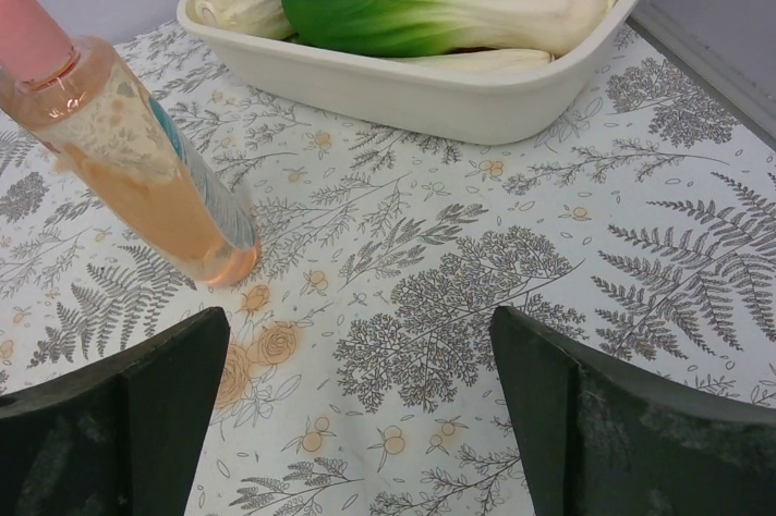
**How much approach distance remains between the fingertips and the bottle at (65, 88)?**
10.6 centimetres

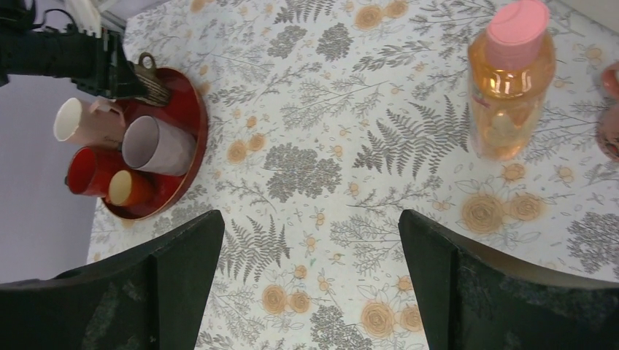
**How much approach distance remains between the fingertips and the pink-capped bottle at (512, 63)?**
9.7 centimetres

